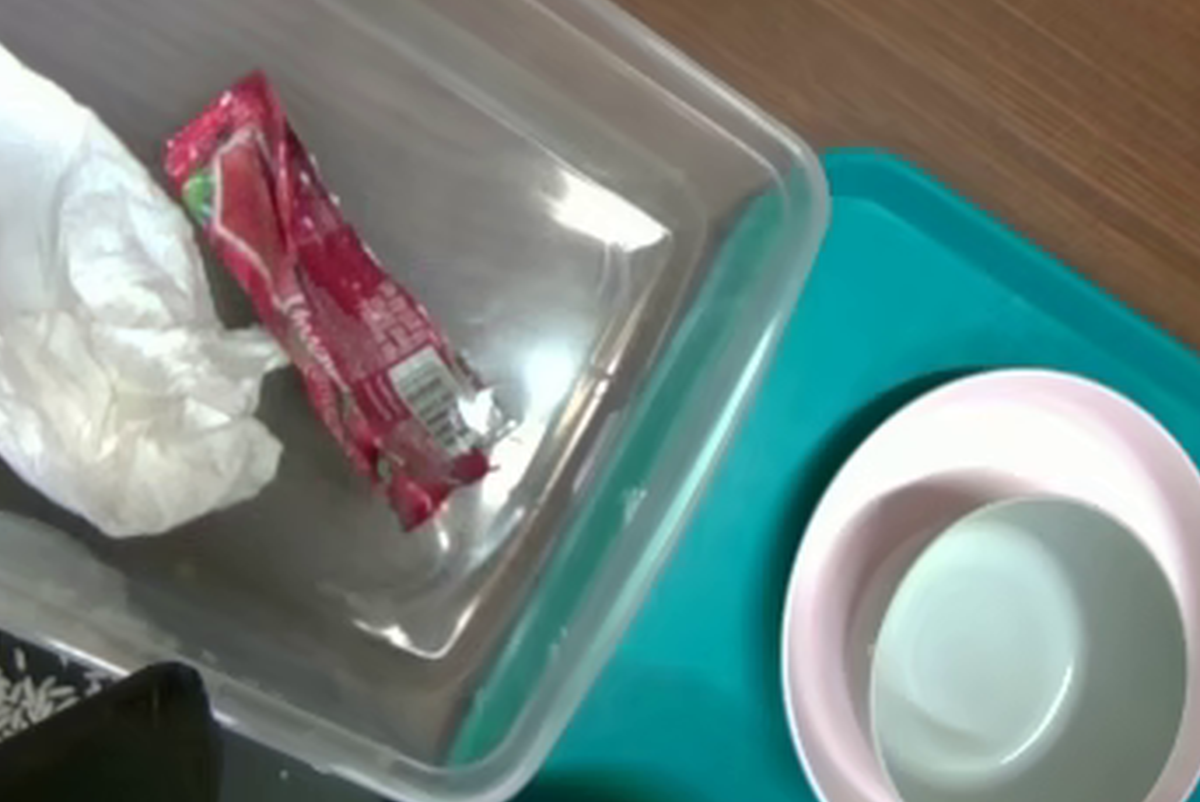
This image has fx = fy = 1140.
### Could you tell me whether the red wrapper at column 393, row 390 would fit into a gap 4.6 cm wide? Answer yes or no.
Yes.

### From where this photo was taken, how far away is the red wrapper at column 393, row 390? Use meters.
About 0.337 m.

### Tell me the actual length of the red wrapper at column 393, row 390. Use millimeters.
127 mm end to end.

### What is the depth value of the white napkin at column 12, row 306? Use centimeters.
Close to 28.4 cm.

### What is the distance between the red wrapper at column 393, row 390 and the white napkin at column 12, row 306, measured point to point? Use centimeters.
About 9.8 cm.

